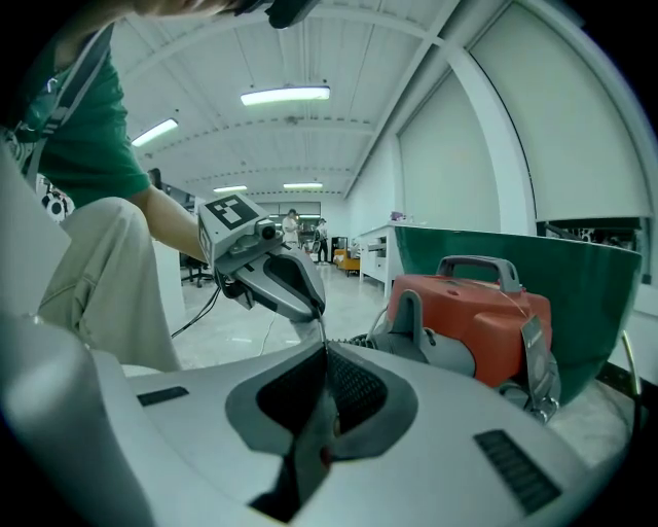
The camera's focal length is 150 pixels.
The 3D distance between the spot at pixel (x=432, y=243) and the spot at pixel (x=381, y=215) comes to 2.30 metres.
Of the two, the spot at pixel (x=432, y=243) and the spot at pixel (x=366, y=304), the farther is the spot at pixel (x=366, y=304).
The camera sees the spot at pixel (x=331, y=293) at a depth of 1.70 metres.
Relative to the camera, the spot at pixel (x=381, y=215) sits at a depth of 2.66 metres.
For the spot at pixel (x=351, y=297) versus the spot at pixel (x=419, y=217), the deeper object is the spot at pixel (x=419, y=217).
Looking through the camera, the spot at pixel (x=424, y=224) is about 1.47 metres away.
